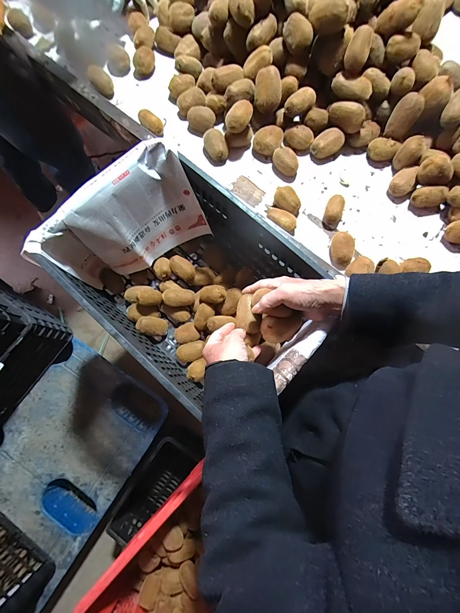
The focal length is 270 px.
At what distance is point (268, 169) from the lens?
0.63m

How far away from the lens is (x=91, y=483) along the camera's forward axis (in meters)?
1.06

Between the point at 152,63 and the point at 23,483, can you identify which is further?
the point at 23,483

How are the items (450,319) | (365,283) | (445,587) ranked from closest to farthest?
(445,587) → (450,319) → (365,283)

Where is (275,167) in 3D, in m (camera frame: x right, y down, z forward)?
(0.104, -0.315, 0.617)

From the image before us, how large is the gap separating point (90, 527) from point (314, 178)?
1396 mm

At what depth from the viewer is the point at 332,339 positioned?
55.9 cm

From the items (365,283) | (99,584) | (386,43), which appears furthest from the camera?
(99,584)

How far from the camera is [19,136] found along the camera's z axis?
847mm

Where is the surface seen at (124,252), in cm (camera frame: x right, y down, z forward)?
(-24.1, -12.3, 62.1)

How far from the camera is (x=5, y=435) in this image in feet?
3.71

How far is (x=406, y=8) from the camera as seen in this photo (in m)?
0.51

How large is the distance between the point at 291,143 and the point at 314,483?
0.68 meters

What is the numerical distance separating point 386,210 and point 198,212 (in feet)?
1.39

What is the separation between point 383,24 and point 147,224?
631mm

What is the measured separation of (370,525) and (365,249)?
21.53 inches

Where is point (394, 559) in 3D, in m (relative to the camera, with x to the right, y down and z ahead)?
(0.081, 0.126, 0.135)

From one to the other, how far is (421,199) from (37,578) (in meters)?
1.63

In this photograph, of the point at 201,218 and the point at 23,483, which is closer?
the point at 201,218

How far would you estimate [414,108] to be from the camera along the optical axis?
1.864 feet

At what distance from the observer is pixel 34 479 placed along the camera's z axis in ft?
3.54

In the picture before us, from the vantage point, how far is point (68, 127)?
3.058 ft

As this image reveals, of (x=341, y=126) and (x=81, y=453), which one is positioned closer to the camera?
(x=341, y=126)
